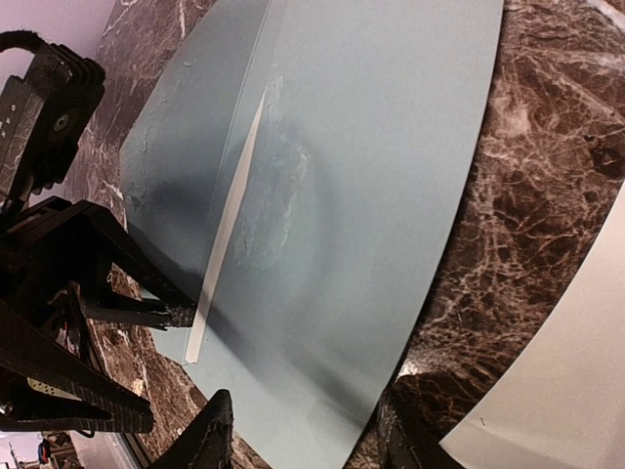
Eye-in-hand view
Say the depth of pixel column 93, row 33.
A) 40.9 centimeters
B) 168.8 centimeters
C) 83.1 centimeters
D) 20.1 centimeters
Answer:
A) 40.9 centimeters
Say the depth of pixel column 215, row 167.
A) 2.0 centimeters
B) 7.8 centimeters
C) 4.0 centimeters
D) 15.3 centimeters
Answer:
D) 15.3 centimeters
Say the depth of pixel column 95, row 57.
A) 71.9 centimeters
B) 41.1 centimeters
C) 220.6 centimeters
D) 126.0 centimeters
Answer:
B) 41.1 centimeters
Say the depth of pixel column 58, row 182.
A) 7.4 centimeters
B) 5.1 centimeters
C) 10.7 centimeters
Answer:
C) 10.7 centimeters
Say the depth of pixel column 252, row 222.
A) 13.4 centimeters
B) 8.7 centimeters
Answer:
A) 13.4 centimeters
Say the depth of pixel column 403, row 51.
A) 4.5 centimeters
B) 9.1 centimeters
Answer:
B) 9.1 centimeters
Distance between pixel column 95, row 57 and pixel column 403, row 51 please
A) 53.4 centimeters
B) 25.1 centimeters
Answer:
A) 53.4 centimeters
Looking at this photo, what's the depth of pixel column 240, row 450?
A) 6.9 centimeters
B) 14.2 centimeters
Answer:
B) 14.2 centimeters
